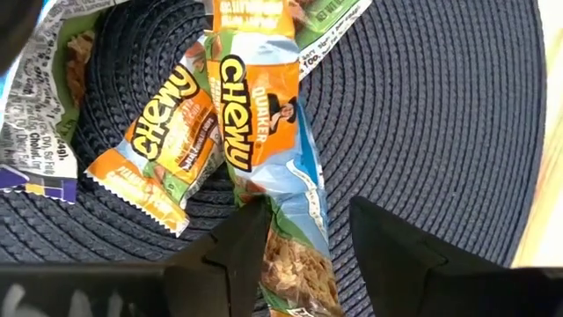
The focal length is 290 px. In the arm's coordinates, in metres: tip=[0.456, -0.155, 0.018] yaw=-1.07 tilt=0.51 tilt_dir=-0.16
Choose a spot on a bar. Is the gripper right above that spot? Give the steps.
Bar: pixel (265, 158)
Spot straight below the gripper: (309, 211)
Gap right in the picture: about -0.021 m
Gap up in the picture: about 0.020 m
Picture right, in the arm's axes = (cos(yaw), sin(yaw)) = (cos(-1.07), sin(-1.07)) = (0.480, -0.877)
Picture up, in the arm's axes = (-sin(yaw), cos(yaw)) = (0.877, 0.480)
Move = gap right * picture right + gap up * picture up = -0.021 * (0.480, -0.877) + 0.020 * (0.877, 0.480) = (0.007, 0.028) m
New position = tip + move = (0.456, -0.155) + (0.007, 0.028) = (0.463, -0.127) m
Distance to move = sqrt(0.007^2 + 0.028^2) = 0.029 m
Lined up (within 0.02 m)? 0.029 >= 0.02, so no
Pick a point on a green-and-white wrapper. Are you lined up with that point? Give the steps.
Green-and-white wrapper: pixel (40, 98)
Spot straight below the gripper: (309, 211)
Gap right in the picture: about -0.091 m
Gap up in the picture: about 0.040 m
Picture right, in the arm's axes = (cos(yaw), sin(yaw)) = (cos(-1.07), sin(-1.07)) = (0.480, -0.877)
Picture up, in the arm's axes = (-sin(yaw), cos(yaw)) = (0.877, 0.480)
Move = gap right * picture right + gap up * picture up = -0.091 * (0.480, -0.877) + 0.040 * (0.877, 0.480) = (-0.009, 0.099) m
New position = tip + move = (0.456, -0.155) + (-0.009, 0.099) = (0.447, -0.056) m
Distance to move = sqrt((-0.009)^2 + 0.099^2) = 0.099 m
Lined up (within 0.02 m)? 0.099 >= 0.02, so no
